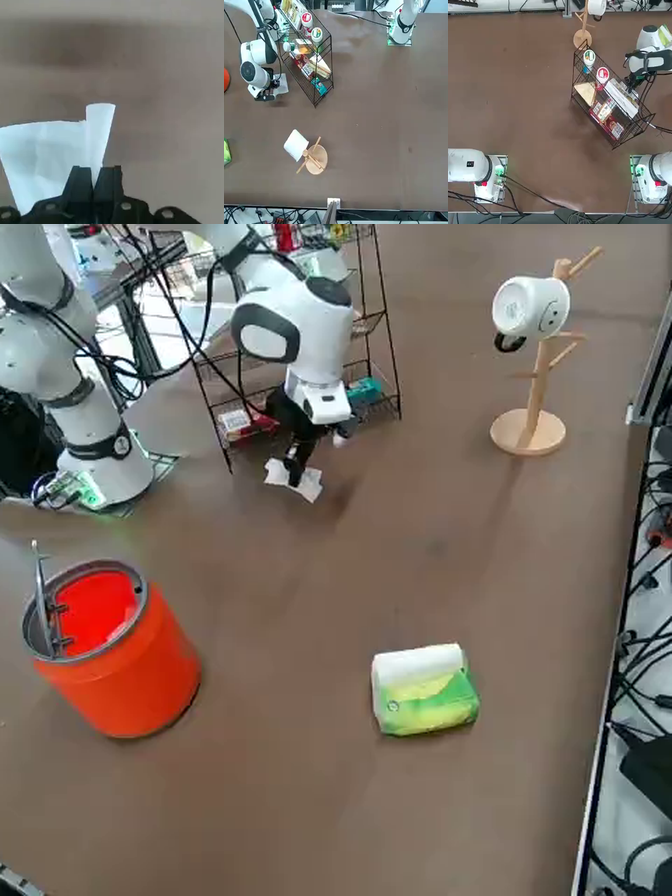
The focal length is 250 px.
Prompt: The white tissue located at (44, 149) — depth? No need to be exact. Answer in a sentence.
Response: That's 197mm.

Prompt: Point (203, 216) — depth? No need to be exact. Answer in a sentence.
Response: That's 261mm.

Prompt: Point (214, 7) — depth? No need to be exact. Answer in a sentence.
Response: That's 166mm.

